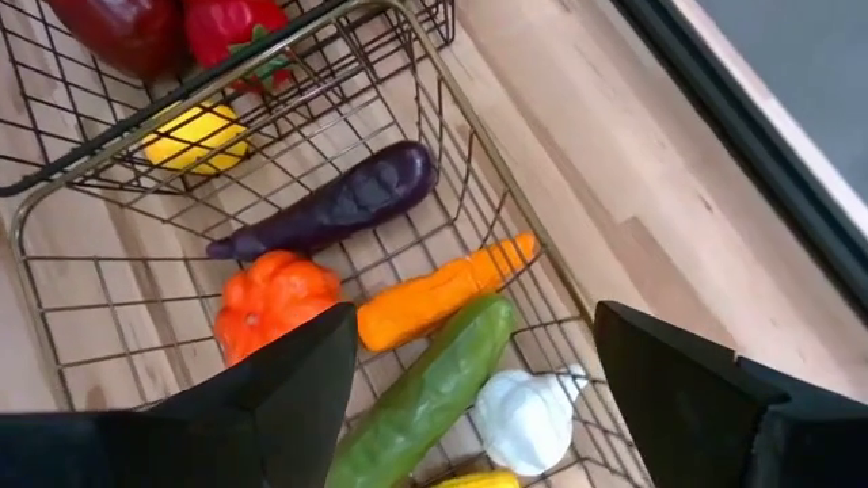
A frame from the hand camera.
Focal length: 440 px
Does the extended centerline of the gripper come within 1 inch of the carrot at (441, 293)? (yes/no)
no
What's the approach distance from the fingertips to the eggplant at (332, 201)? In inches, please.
about 7.0 inches
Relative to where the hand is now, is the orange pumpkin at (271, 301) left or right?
left
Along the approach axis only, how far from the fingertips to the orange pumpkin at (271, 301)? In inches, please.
about 5.0 inches
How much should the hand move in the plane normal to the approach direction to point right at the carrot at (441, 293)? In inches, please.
left by 0.4 inches / down by 2.6 inches
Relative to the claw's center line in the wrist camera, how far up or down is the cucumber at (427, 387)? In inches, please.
down by 4.3 inches
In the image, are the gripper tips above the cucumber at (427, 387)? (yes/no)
yes
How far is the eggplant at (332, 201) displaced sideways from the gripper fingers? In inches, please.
left by 3.1 inches
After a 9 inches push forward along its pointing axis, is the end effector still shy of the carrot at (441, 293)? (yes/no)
no
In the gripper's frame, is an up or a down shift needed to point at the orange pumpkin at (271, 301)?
down
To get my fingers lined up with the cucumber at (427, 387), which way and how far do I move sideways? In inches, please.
left by 0.7 inches
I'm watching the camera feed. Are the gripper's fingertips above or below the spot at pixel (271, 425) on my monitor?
above
